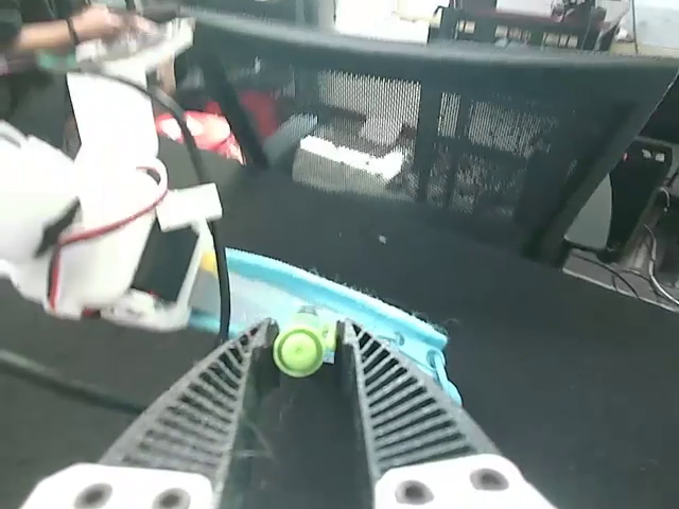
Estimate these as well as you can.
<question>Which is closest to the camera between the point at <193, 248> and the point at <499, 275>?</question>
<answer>point at <193, 248></answer>
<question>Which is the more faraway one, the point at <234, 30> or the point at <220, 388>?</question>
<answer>point at <234, 30></answer>
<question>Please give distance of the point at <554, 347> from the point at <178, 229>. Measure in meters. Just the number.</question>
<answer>0.308</answer>
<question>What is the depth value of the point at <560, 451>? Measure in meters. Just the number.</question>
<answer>0.311</answer>
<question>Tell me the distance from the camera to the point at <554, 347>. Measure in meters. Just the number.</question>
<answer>0.371</answer>
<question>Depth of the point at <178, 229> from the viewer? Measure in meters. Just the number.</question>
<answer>0.172</answer>
